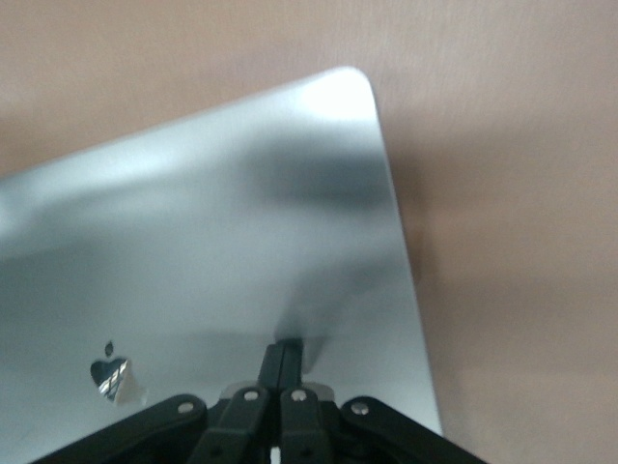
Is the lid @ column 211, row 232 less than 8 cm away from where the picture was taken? no
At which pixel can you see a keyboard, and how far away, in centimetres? I don't see any keyboard in this image.
